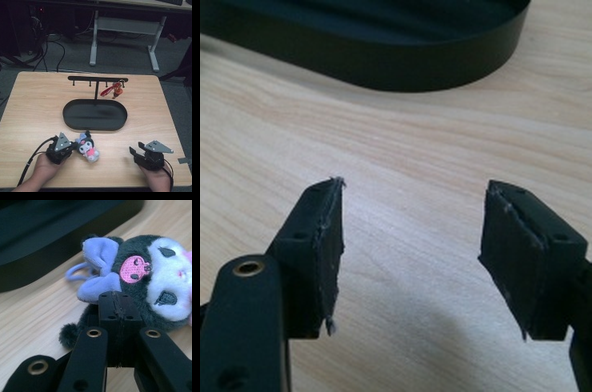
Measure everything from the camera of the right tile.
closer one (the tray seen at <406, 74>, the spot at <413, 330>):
The spot at <413, 330>
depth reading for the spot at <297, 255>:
2.9 inches
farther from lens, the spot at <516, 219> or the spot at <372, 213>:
The spot at <372, 213>
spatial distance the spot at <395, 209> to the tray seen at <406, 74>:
3.2 inches
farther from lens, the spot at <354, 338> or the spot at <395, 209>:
The spot at <395, 209>
